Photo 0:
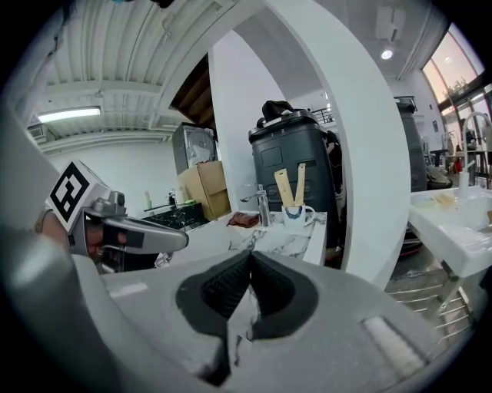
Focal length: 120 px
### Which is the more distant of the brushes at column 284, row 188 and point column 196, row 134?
point column 196, row 134

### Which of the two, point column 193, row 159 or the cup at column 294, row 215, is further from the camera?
point column 193, row 159

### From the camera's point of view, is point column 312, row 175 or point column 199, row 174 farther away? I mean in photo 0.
point column 199, row 174

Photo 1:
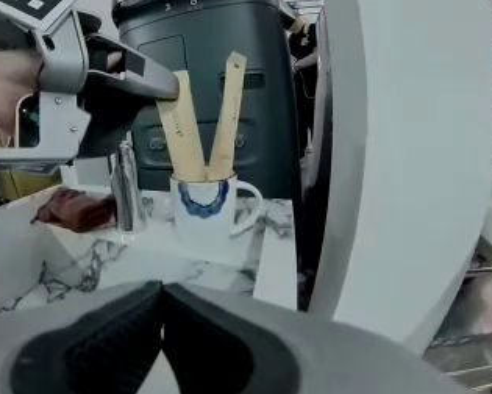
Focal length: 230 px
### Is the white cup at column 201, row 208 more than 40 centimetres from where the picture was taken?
no

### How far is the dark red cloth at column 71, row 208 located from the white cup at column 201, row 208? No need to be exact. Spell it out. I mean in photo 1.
twenty-three centimetres

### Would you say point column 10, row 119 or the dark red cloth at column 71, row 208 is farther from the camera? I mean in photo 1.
the dark red cloth at column 71, row 208

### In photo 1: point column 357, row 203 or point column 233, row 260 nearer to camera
point column 233, row 260

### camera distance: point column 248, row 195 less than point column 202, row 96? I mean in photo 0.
yes

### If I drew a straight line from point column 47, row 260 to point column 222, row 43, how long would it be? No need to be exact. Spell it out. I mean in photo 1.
sixty-seven centimetres

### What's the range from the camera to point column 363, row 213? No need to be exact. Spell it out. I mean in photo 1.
thirty-four centimetres

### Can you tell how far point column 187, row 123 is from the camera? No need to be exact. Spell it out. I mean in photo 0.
one hundred forty-eight centimetres

